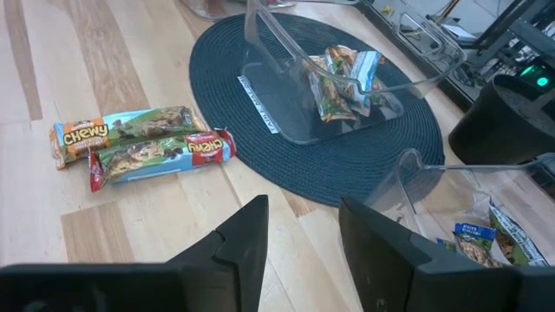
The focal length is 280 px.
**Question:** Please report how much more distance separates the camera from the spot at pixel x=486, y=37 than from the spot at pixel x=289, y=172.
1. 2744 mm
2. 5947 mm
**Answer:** 1. 2744 mm

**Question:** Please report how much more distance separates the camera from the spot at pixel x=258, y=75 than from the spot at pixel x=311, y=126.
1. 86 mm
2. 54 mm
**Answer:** 2. 54 mm

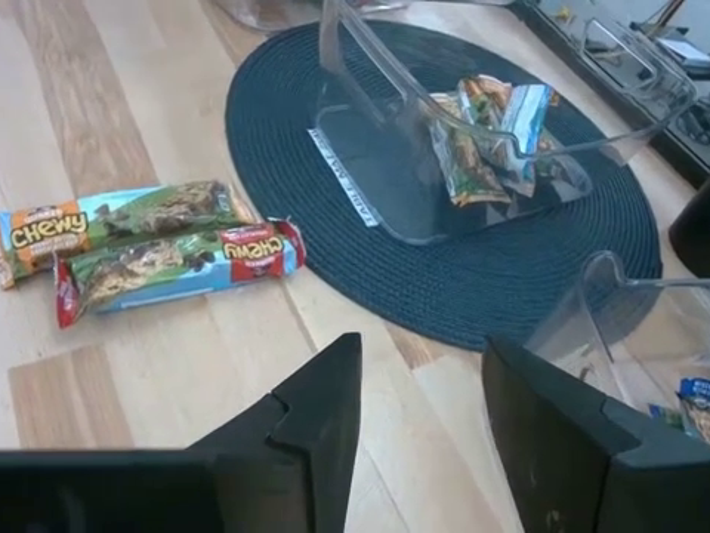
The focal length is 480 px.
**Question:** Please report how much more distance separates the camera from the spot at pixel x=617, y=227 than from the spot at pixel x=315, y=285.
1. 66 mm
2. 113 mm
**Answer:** 2. 113 mm

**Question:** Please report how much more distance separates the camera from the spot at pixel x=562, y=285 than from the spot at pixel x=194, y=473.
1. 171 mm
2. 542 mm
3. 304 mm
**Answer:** 3. 304 mm

